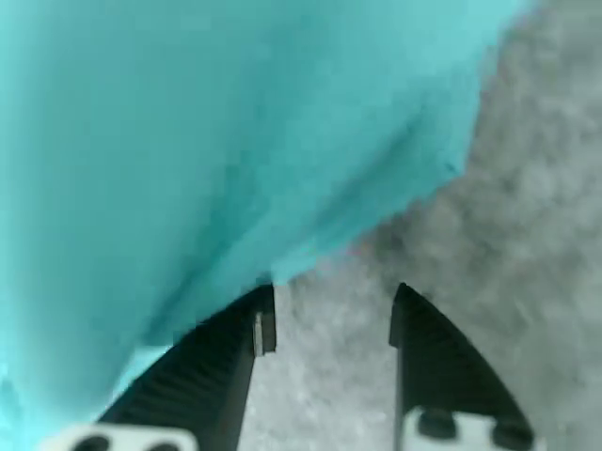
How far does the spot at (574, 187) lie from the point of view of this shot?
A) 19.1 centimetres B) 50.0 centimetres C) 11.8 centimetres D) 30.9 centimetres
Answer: C
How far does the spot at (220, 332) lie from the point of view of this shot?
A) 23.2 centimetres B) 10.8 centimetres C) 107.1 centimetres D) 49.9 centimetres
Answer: B
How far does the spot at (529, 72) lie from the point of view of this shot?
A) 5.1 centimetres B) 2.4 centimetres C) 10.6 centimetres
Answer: C
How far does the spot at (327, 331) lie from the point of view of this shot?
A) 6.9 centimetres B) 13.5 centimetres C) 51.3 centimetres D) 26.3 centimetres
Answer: B
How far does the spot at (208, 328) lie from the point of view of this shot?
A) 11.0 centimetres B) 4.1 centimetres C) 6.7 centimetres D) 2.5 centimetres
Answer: A
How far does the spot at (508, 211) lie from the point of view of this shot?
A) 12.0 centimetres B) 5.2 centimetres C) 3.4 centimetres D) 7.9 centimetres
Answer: A
